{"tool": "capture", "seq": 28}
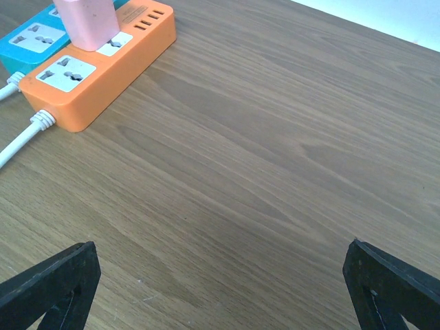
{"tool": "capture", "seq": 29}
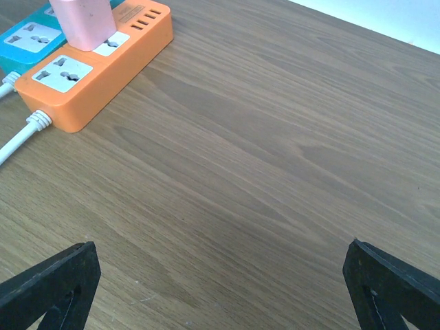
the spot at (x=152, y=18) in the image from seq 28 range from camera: 26 centimeters
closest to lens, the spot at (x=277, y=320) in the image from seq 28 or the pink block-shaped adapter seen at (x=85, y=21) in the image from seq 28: the spot at (x=277, y=320) in the image from seq 28
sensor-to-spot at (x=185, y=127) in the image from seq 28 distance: 23 centimeters
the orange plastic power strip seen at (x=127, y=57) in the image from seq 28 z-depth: 23 centimeters
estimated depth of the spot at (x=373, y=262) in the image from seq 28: 8 centimeters
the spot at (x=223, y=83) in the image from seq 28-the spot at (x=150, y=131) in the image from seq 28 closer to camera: the spot at (x=150, y=131) in the image from seq 28
